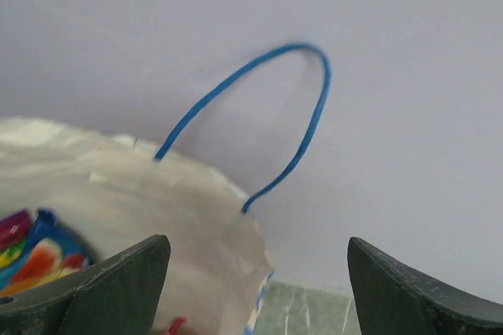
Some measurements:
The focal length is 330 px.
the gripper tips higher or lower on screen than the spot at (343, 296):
higher
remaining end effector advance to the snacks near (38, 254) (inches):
2.1
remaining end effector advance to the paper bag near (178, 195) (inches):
3.6
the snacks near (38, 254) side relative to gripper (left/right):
left
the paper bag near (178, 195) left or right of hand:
left
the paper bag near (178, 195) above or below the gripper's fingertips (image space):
above
